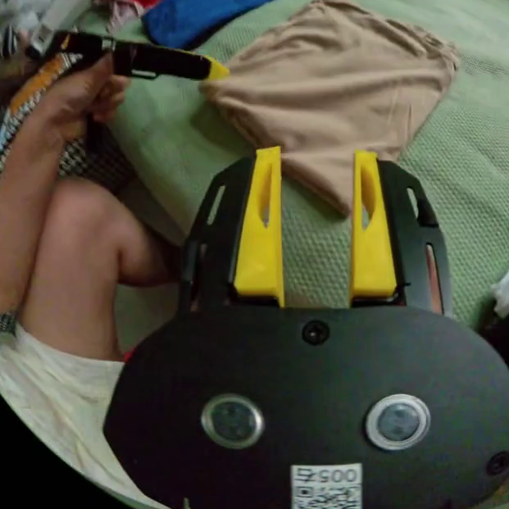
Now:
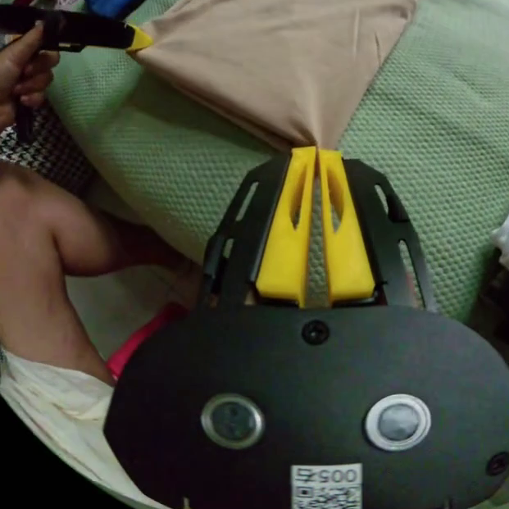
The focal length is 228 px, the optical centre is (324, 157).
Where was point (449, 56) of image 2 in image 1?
[475, 131]
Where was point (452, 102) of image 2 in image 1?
[472, 174]
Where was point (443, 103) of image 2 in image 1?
[465, 176]
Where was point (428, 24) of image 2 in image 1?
[460, 97]
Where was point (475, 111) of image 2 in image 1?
[492, 182]
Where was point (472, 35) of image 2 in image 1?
[498, 107]
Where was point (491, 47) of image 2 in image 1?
out of view
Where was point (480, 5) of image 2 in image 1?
out of view
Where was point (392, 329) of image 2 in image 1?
on the gripper
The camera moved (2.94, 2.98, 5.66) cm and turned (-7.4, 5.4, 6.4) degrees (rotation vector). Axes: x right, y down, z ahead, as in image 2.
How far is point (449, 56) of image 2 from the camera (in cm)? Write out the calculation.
Match in image 1: (475, 131)
Lens distortion: too large to triangulate
Depth ≈ 26.9 cm
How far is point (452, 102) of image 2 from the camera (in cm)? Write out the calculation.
Match in image 1: (472, 174)
Lens distortion: too large to triangulate
Depth ≈ 23.9 cm
